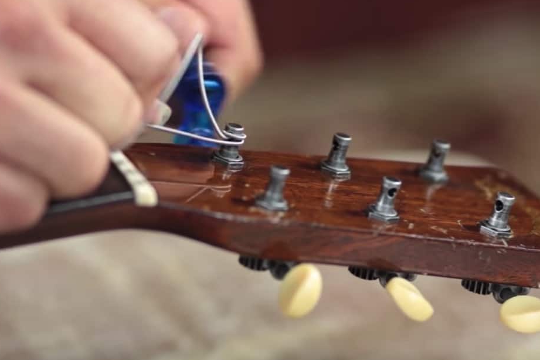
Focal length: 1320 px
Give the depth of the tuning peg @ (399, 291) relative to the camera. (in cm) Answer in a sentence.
I'd say 48.2 cm.
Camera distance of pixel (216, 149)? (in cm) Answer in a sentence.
I'd say 53.0 cm.
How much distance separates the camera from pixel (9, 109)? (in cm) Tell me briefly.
40.6 cm, roughly.
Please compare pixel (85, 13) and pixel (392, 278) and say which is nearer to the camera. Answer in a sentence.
The nearer one is pixel (85, 13).
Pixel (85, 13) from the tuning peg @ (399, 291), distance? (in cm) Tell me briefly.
15.4 cm
